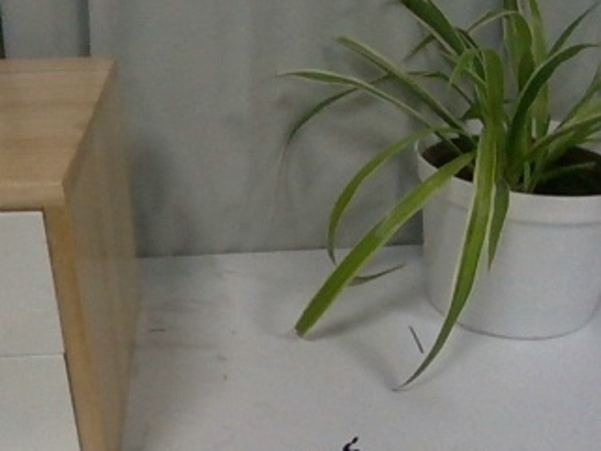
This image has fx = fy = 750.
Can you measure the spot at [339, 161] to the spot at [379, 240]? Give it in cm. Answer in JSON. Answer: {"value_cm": 15.3}
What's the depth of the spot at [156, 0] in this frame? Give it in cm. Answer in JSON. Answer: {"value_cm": 58.2}
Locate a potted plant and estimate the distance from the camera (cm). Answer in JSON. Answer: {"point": [528, 165], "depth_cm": 59.4}
